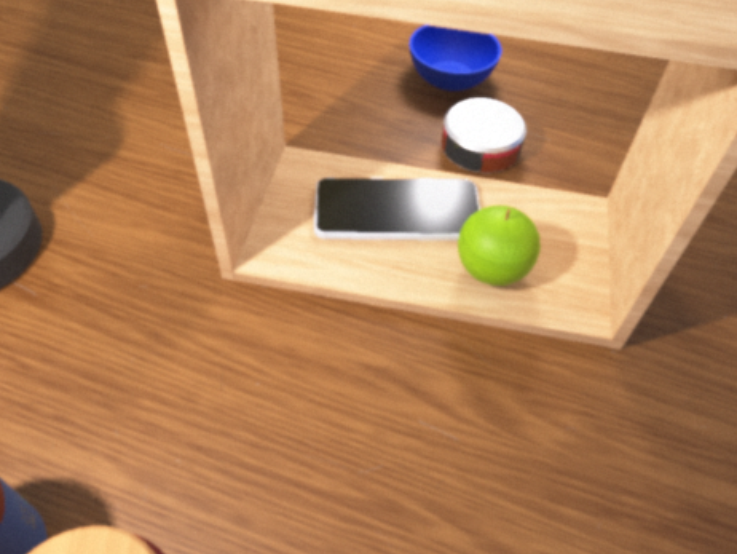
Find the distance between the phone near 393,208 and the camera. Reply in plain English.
Roughly 619 mm.
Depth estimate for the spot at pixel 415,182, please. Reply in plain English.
Roughly 642 mm.
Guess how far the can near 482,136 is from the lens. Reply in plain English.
That's 666 mm.
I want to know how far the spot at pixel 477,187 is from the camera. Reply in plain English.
Looks like 653 mm.
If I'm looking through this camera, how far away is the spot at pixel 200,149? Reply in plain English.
Roughly 469 mm.
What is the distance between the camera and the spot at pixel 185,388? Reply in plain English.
513 mm or so.
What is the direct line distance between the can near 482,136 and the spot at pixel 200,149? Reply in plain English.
Estimated: 310 mm.
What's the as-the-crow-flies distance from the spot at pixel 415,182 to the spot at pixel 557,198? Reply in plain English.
Roughly 142 mm.
